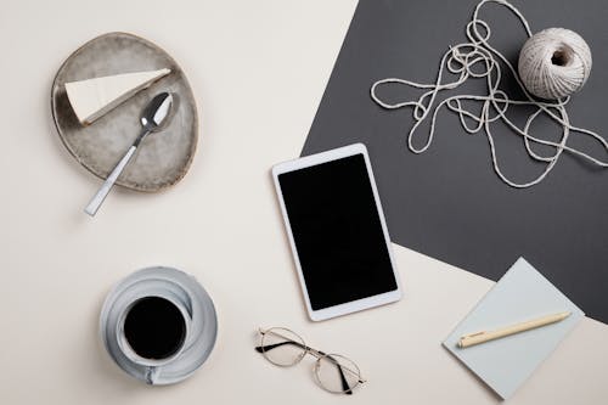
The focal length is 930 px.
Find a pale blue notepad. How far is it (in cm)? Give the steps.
Location: (507, 311)
Endpoints: (479, 377), (547, 280)
Apparent size = √((547 − 479)² + (377 − 280)²) = 118 px
Real size ≈ 15.2 cm
Depth = focal length × real size ÷ apparent size = 930 × 15.2 ÷ 118 = 119.8 cm
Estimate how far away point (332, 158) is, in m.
1.168
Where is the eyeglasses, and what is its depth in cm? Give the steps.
Location: (324, 366)
Endpoints: (260, 336), (361, 383)
Apparent size = √((361 − 260)² + (383 − 336)²) = 111 px
Real size ≈ 14.2 cm
Depth = focal length × real size ÷ apparent size = 930 × 14.2 ÷ 111 = 119.0 cm
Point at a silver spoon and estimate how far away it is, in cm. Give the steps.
Location: (150, 127)
Endpoints: (89, 214), (169, 93)
Apparent size = √((169 − 89)² + (214 − 93)²) = 145 px
Real size ≈ 17.6 cm
Depth = focal length × real size ÷ apparent size = 930 × 17.6 ÷ 145 = 112.9 cm
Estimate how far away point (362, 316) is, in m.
1.187
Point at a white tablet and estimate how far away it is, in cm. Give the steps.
Location: (337, 231)
Endpoints: (317, 155), (356, 310)
Apparent size = √((356 − 317)² + (310 − 155)²) = 160 px
Real size ≈ 20.2 cm
Depth = focal length × real size ÷ apparent size = 930 × 20.2 ÷ 160 = 117.4 cm
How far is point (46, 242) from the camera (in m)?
1.159
